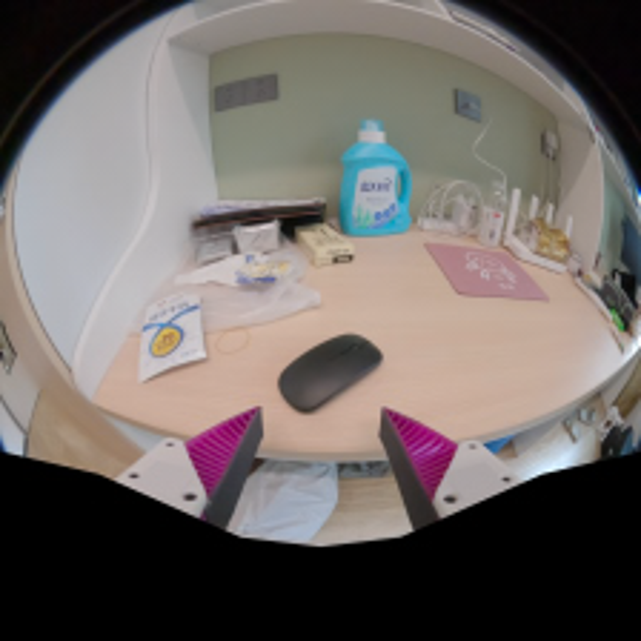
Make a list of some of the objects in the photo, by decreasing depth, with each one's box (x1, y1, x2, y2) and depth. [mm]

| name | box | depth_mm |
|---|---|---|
| white coiled cable | [418, 180, 484, 235] | 603 |
| blue detergent bottle | [341, 120, 412, 235] | 481 |
| beige small box | [295, 223, 355, 266] | 433 |
| pink mouse pad | [426, 243, 549, 300] | 418 |
| clear plastic bag | [149, 235, 320, 332] | 330 |
| white snack packet | [137, 295, 206, 383] | 285 |
| black computer mouse | [278, 335, 383, 412] | 240 |

